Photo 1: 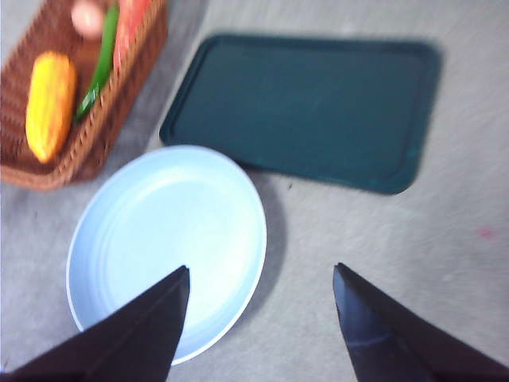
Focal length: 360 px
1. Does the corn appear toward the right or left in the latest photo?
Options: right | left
left
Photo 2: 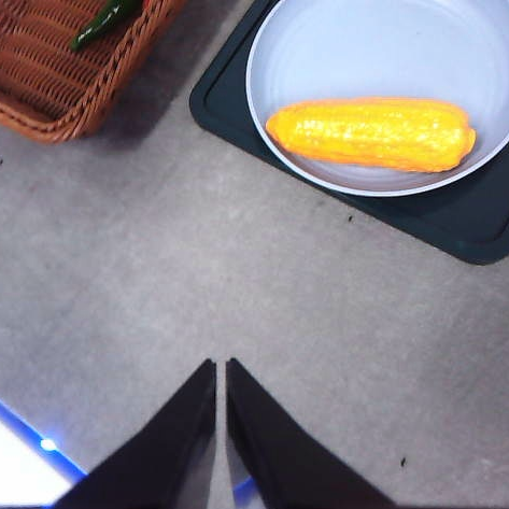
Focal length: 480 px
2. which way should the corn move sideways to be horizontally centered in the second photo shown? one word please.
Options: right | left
left
